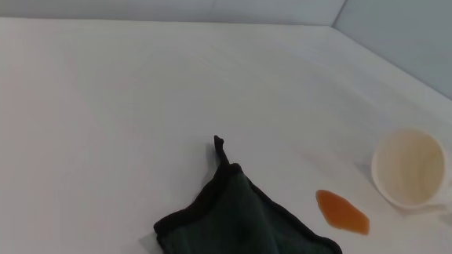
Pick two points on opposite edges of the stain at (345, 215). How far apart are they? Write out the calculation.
True span ≈ 4.7 cm
Opposite edges: (316, 199), (368, 229)
Span in the image = √((368 − 316)² + (229 − 199)²) = 60 px
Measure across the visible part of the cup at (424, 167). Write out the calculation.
True span ≈ 7.1 cm
Opposite edges: (396, 206), (442, 144)
Span in the image = √((442 − 396)² + (206 − 144)²) = 77 px
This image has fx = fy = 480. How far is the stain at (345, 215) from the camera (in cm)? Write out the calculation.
Depth = focal length × true span ÷ span in the image = 480 × 4.7 ÷ 60 = 37.6 cm
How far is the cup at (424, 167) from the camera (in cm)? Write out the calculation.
Depth = focal length × true span ÷ span in the image = 480 × 7.1 ÷ 77 = 44.3 cm
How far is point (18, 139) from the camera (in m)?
0.30
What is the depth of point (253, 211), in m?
0.31
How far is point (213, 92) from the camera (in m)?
0.48
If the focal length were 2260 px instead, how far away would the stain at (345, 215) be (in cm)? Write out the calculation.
Depth = focal length × true span ÷ span in the image = 2260 × 4.7 ÷ 60 = 177.0 cm
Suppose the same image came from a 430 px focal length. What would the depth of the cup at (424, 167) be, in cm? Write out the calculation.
Depth = focal length × true span ÷ span in the image = 430 × 7.1 ÷ 77 = 39.6 cm
